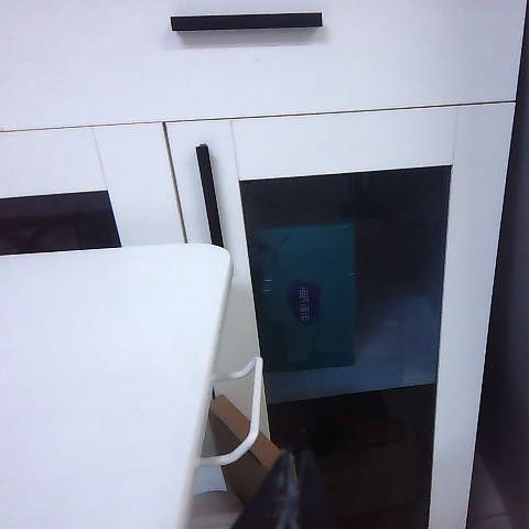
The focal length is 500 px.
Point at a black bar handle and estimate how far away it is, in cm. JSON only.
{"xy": [246, 21], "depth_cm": 49.8}
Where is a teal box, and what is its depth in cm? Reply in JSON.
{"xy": [302, 299], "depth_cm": 70.7}
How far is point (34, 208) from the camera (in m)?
0.559
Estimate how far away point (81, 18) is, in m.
0.486
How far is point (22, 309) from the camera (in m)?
0.417
